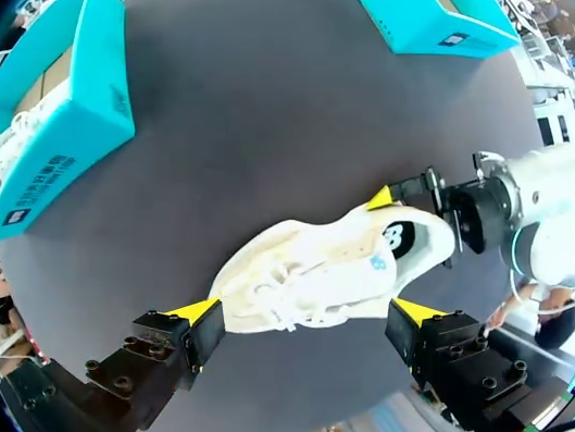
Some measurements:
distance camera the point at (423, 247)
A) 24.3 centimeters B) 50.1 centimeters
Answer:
A)
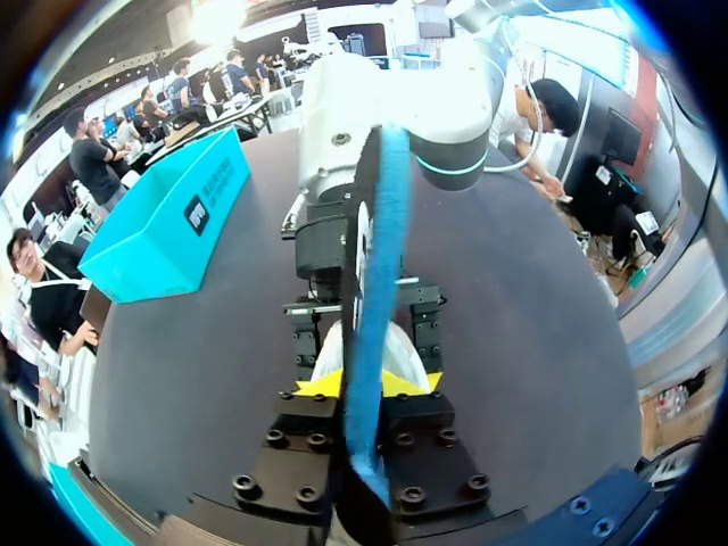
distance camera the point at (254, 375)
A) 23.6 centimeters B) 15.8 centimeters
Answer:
A)
